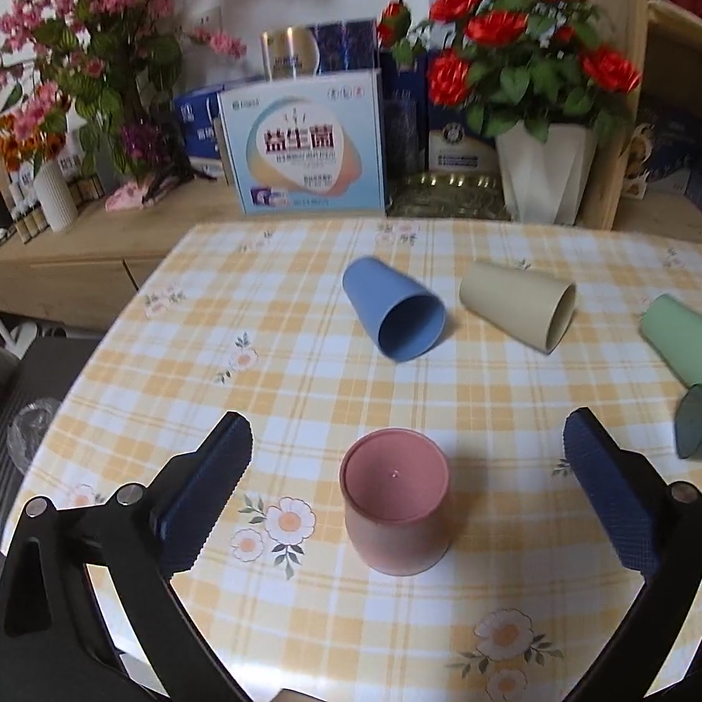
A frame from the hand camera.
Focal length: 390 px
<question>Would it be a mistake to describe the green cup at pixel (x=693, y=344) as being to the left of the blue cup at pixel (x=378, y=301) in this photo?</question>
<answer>yes</answer>
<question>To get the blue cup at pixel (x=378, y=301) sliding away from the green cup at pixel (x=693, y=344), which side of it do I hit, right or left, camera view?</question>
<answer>right</answer>
